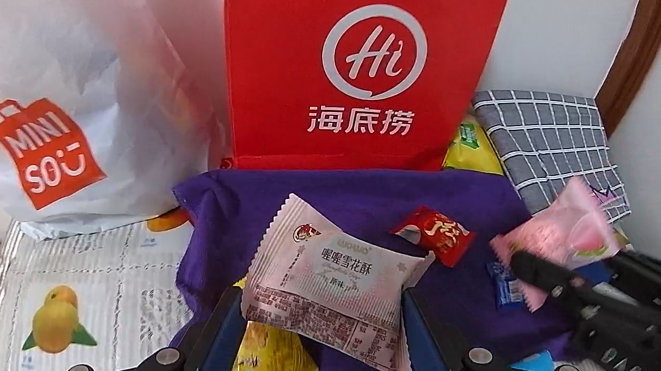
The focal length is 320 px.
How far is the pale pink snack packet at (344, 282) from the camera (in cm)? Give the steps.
True size ≈ 4.0 cm
Edges: (320, 343), (361, 240)
Apparent size = √((361 − 320)² + (343 − 240)²) = 111 px
Distance from the camera = focal length × true size ÷ apparent size = 320 × 4.0 ÷ 111 = 11.5 cm
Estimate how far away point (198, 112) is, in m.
0.27
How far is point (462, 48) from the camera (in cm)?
22.8
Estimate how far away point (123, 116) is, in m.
0.18
